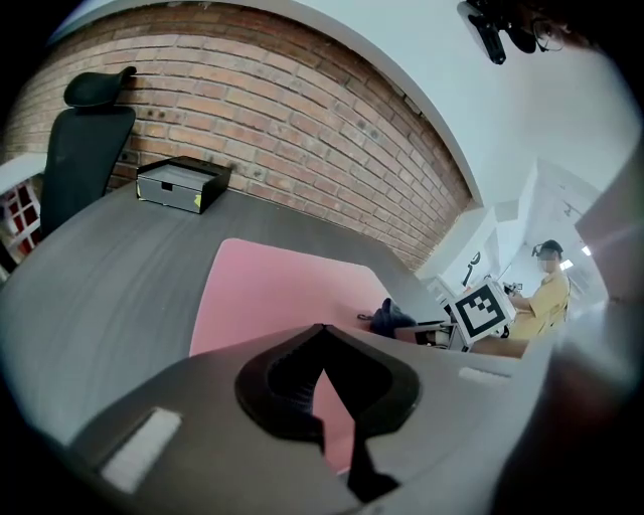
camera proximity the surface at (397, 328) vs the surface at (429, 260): The surface at (397, 328)
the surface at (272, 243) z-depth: 36.3 cm
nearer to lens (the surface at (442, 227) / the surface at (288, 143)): The surface at (288, 143)
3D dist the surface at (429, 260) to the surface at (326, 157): 121.5 cm
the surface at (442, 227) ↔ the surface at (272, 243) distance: 126.9 cm
